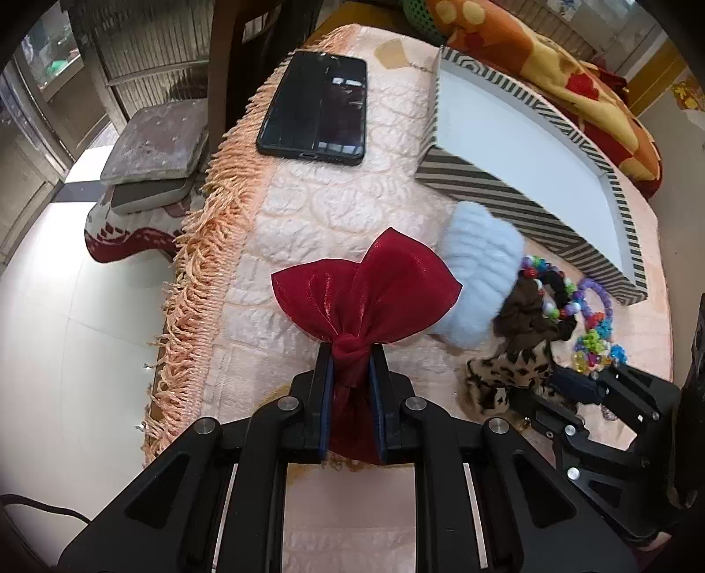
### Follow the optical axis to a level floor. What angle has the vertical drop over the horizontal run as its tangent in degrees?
Approximately 71°

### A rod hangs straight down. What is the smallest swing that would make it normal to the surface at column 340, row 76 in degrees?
Approximately 2°

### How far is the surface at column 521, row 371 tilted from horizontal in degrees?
Approximately 61°

